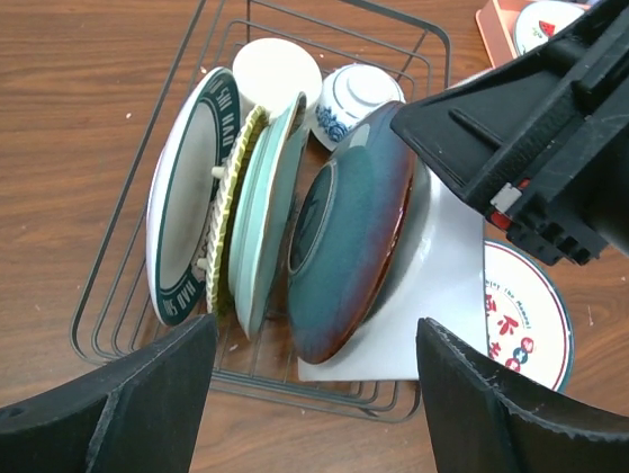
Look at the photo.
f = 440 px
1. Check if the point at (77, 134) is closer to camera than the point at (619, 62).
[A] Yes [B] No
[B]
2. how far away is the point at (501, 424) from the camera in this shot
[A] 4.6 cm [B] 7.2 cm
[B]
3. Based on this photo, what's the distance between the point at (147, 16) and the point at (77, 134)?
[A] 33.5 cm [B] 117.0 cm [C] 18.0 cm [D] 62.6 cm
[C]
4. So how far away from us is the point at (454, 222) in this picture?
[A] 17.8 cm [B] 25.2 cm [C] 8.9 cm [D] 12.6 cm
[B]
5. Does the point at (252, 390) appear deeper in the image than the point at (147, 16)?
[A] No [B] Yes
[A]
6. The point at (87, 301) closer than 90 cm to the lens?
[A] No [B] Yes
[B]
